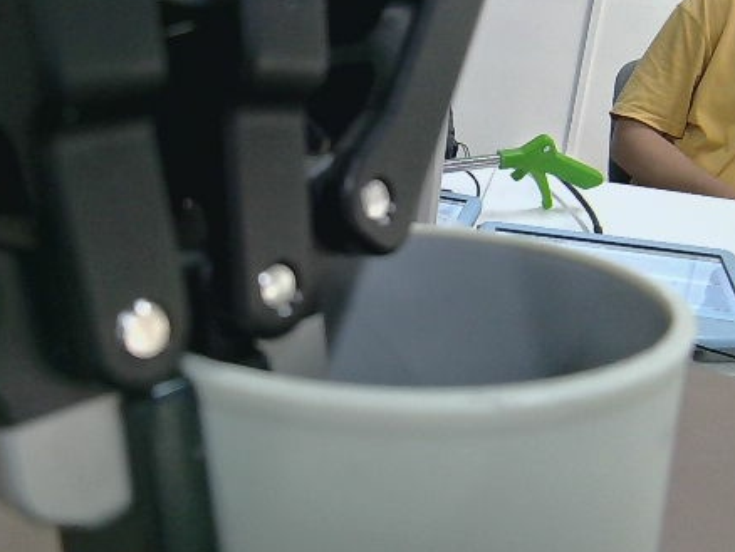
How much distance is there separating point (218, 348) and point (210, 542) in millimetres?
25

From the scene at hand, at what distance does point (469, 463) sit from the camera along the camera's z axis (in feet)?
0.305

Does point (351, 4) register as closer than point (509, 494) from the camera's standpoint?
No

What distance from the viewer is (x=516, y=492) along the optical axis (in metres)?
0.096

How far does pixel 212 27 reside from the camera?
0.094 meters

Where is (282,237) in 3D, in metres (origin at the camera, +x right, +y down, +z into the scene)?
(-0.011, -0.005, 0.104)

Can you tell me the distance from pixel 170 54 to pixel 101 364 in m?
0.041

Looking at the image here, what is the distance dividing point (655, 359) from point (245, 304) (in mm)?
55

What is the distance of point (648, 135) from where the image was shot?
1.462m

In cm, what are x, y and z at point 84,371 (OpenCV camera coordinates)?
(-3.2, 1.1, 8.7)

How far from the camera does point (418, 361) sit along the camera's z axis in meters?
0.163

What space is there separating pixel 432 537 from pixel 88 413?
1.71 inches

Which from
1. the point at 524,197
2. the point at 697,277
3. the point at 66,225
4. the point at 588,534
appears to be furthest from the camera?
the point at 524,197

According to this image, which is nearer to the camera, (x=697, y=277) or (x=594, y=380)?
(x=594, y=380)

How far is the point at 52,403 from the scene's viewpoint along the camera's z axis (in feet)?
0.282

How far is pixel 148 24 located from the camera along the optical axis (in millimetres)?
83

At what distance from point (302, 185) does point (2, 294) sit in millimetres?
41

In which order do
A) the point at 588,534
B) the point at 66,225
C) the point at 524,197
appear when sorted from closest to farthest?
the point at 66,225 → the point at 588,534 → the point at 524,197

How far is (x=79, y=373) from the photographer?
8.8cm

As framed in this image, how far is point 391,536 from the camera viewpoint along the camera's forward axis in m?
0.095

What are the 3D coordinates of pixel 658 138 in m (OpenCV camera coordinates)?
(0.530, -0.253, 1.456)

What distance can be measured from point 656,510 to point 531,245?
0.172 ft

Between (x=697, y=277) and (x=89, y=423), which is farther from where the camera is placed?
(x=697, y=277)
